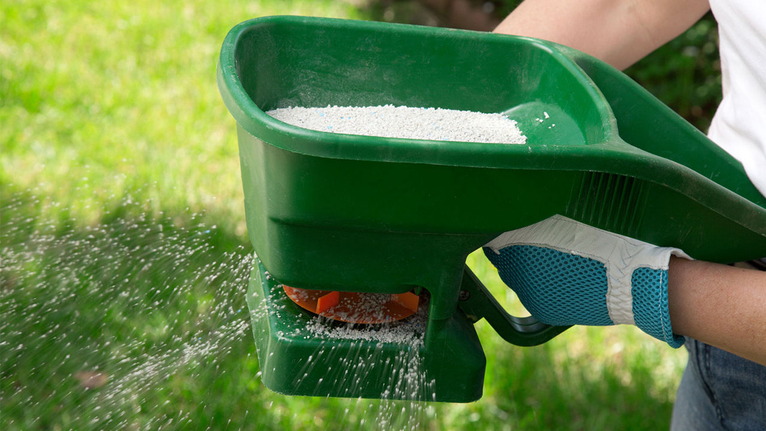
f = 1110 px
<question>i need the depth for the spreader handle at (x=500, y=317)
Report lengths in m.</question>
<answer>0.971</answer>
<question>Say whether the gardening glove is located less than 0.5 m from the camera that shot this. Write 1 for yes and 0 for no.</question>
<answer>0</answer>
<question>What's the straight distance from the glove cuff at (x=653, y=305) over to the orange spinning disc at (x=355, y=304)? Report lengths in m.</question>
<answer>0.236</answer>
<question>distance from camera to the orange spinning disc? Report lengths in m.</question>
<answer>0.900</answer>
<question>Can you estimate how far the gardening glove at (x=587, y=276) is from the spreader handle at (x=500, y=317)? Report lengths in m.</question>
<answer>0.125</answer>
